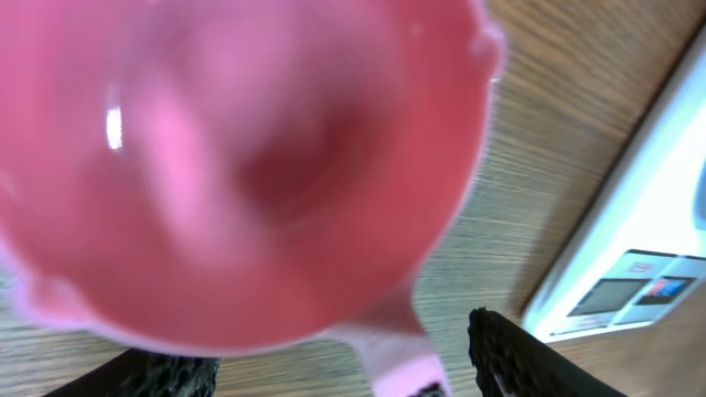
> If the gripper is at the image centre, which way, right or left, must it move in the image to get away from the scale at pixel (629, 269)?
Left.
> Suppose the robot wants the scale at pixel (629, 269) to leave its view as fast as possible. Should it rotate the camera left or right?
Left.
